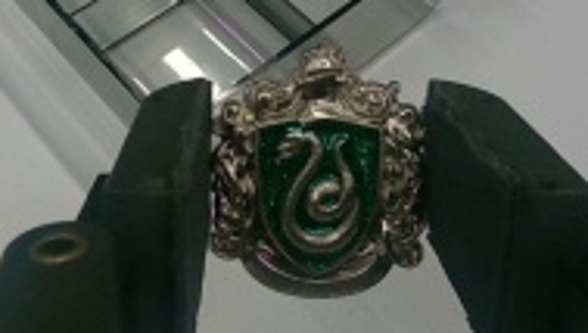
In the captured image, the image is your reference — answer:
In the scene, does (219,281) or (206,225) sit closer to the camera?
(206,225)

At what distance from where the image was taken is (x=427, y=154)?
9.5cm

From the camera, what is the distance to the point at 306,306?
0.620 ft

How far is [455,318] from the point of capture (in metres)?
0.191

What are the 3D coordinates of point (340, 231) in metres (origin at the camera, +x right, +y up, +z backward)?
(0.006, -0.008, -0.089)

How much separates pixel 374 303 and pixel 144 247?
12.7cm

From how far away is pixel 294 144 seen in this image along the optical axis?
86 mm

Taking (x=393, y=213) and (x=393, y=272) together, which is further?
(x=393, y=272)

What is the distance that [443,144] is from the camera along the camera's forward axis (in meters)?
0.090

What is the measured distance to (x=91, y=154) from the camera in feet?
0.672

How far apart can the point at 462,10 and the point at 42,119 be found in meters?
0.148

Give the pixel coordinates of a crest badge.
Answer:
(315, 185)

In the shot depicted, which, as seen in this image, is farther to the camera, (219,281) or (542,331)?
(219,281)

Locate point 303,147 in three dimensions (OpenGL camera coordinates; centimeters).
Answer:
(0.1, 0.3, -8.6)

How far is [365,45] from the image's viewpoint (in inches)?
8.27

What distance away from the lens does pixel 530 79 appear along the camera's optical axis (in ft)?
0.748
